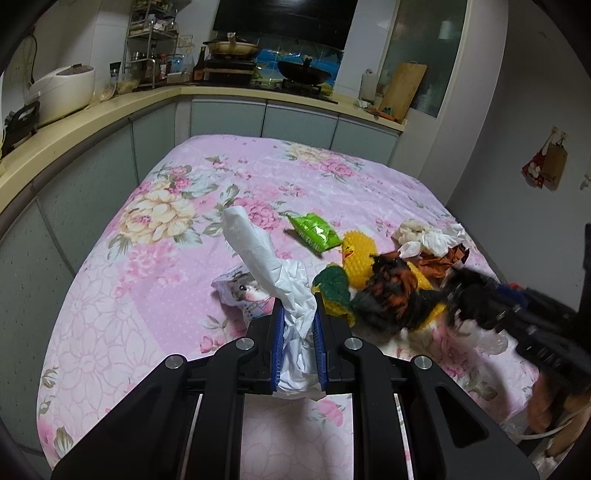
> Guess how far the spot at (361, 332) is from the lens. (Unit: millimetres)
Its depth is about 196 mm.
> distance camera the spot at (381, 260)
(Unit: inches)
Looks like 7.4 in.
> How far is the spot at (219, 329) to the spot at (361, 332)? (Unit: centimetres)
roughly 12.7 cm
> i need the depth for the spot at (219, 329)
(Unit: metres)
Its depth is about 0.173 m.
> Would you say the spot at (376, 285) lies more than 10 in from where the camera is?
No
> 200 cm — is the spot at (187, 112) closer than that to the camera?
Yes
